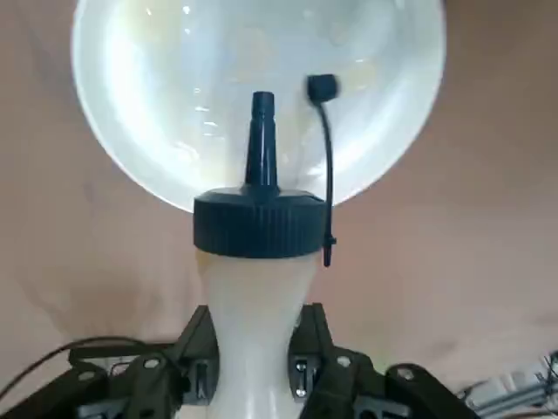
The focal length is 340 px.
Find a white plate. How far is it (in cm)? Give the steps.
Location: (169, 72)
Opposite edges: (82, 105), (432, 105)
Size in the image = 432 - 82 = 350 px
Actual size: about 18.3 cm
Depth = focal length * actual size / size in the image = 340 * 18.3 / 350 = 17.8 cm
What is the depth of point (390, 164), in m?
0.212
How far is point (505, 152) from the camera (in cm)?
25.4
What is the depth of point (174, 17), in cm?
15.3
